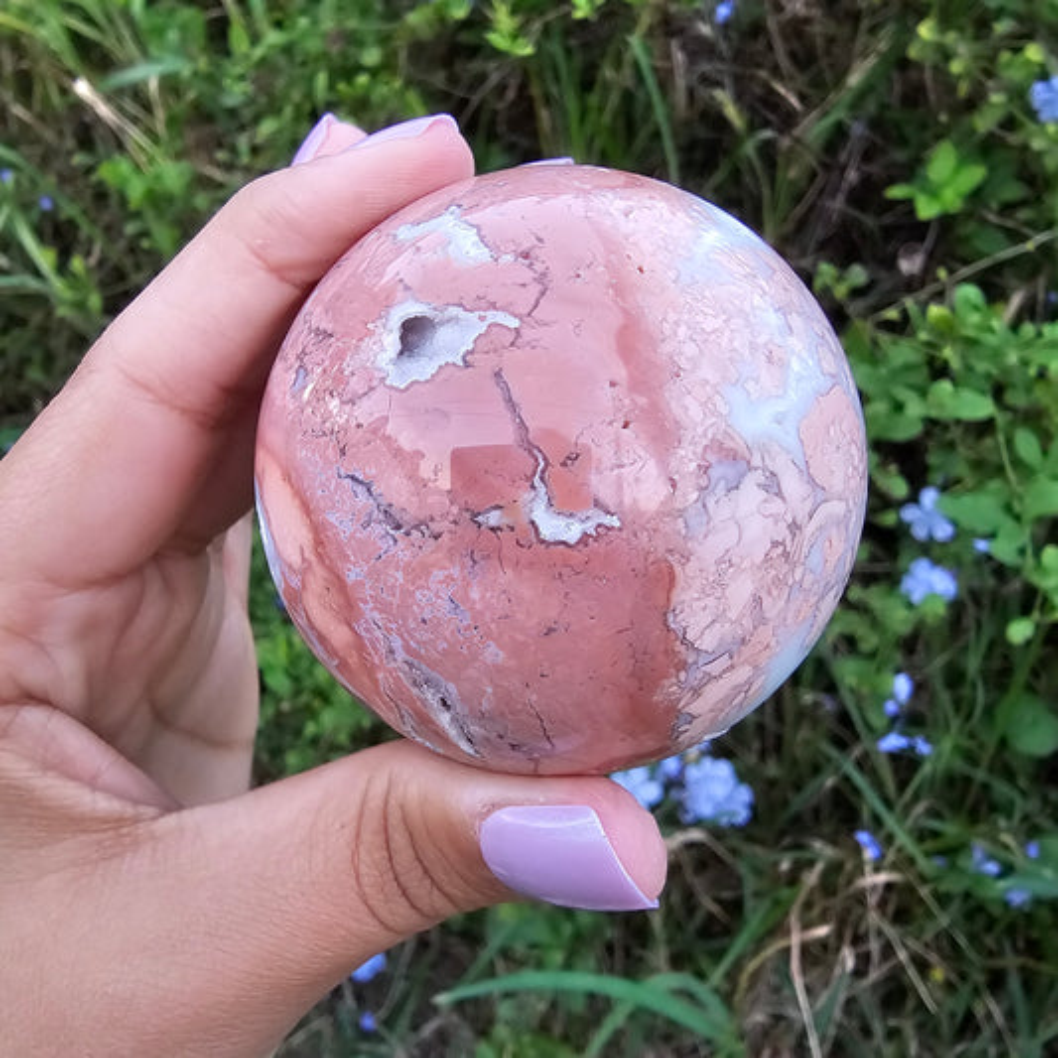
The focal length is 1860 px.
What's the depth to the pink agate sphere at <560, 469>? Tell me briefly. Close to 19.6 centimeters.
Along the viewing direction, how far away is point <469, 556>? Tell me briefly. Approximately 19.8 centimeters.
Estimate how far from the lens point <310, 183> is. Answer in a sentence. I'd say 23.8 centimeters.
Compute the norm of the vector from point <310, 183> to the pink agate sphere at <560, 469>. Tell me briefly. Looks like 6.5 centimeters.
